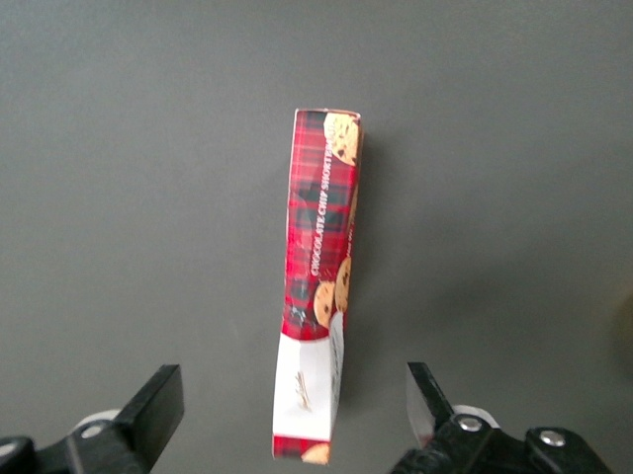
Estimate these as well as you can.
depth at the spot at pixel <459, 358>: 32.6 cm
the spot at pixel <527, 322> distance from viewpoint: 31.8 cm
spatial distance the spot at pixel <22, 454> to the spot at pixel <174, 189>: 26.0 cm
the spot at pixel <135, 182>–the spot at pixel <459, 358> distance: 31.9 cm
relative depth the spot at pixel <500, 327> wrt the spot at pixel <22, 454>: 22.5 cm
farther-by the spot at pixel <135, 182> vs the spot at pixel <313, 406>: 8.2 cm
